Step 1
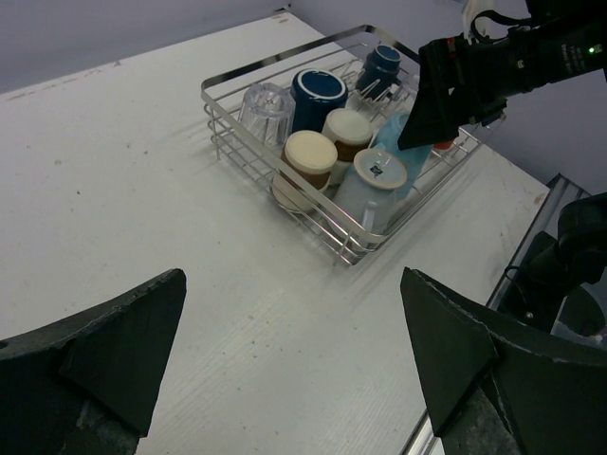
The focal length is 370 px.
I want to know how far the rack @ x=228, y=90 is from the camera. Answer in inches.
25.3 in
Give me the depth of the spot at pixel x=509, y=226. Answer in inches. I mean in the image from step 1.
24.6 in
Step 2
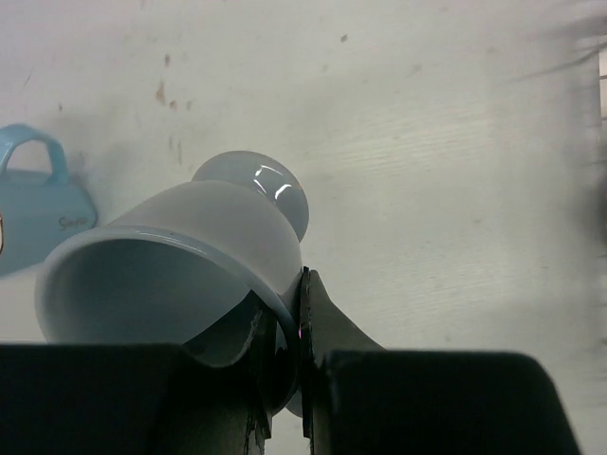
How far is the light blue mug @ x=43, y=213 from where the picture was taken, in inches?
10.1 in
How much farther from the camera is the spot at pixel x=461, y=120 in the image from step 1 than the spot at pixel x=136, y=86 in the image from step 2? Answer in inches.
3.2 in
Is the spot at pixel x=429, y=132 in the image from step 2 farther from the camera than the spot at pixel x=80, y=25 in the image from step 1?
no
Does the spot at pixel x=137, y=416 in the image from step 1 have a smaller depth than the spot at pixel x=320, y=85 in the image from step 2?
yes
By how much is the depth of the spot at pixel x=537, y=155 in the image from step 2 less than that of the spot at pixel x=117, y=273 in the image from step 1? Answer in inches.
4.5 in
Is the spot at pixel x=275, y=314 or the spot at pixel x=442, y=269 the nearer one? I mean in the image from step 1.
the spot at pixel x=275, y=314
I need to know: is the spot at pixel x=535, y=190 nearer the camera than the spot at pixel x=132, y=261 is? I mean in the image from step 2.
no
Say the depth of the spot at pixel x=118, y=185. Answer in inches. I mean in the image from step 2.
13.0 in
